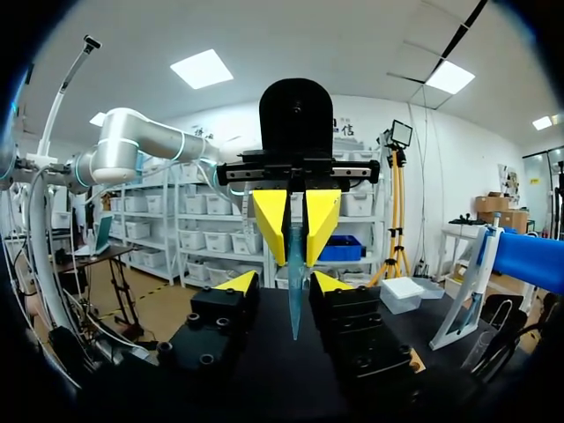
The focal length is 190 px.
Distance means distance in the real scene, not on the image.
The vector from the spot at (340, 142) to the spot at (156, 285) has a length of 122.6 in.
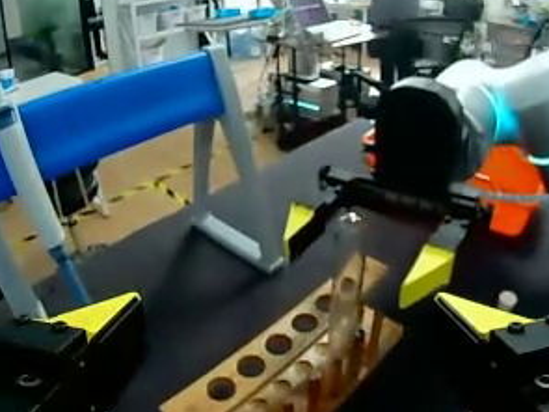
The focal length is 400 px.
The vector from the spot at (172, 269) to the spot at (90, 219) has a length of 66.4 in.
